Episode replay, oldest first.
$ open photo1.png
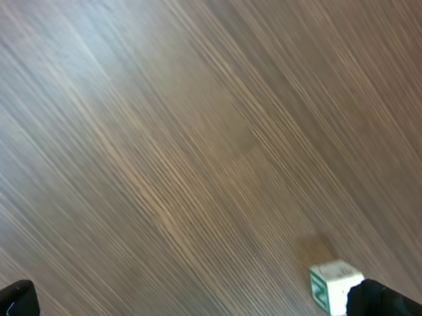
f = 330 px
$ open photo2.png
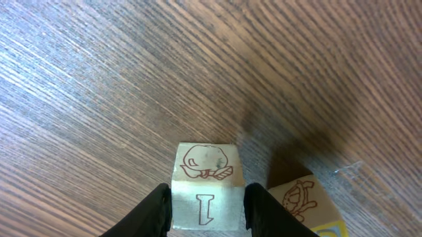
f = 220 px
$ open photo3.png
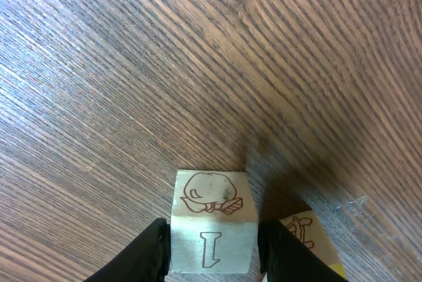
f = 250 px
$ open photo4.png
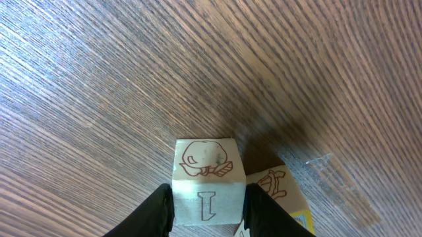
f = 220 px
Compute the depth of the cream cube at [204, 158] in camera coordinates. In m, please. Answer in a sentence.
It's 0.098 m away.
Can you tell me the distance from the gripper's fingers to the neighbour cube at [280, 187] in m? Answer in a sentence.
The neighbour cube at [280, 187] is 0.040 m away.
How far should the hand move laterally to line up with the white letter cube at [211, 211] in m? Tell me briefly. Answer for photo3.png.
Estimate: 0.002 m left.
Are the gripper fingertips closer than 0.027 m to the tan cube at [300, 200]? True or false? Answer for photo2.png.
false
